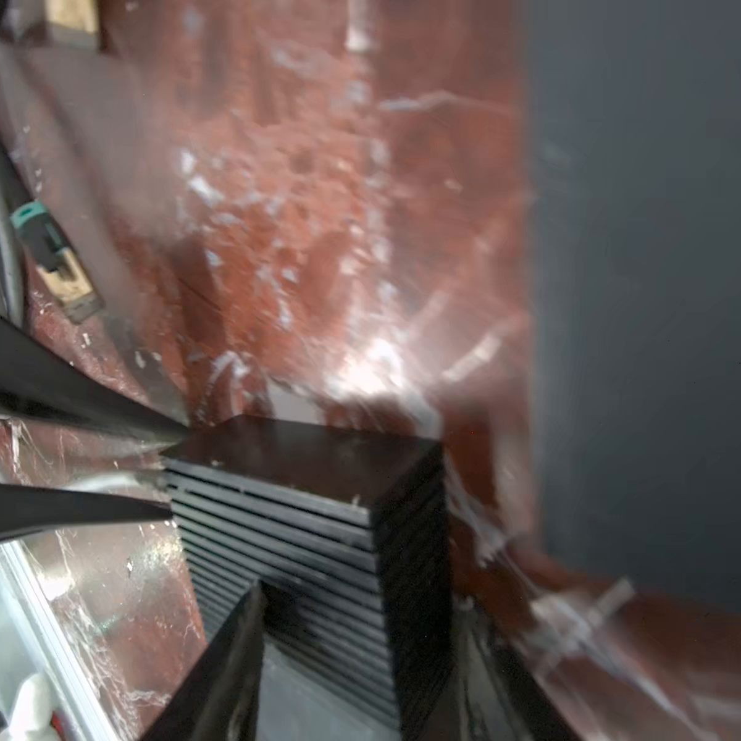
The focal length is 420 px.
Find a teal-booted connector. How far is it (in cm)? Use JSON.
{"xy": [38, 230], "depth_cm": 14.1}
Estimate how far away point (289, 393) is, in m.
0.11
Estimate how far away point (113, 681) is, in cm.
27.3
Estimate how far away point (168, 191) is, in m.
0.12
